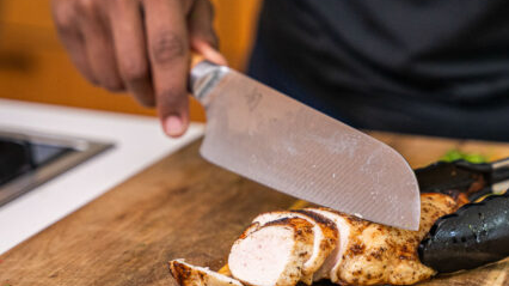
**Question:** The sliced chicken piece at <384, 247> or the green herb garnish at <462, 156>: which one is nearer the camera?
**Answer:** I'd say the sliced chicken piece.

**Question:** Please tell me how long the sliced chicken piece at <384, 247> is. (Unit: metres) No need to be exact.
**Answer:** Maybe 0.10 m.

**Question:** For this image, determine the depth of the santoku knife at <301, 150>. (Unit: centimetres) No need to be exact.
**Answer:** The camera is 82 cm from the santoku knife at <301, 150>.

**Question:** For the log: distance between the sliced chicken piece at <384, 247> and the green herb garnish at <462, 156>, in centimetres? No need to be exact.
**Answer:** Roughly 22 cm.

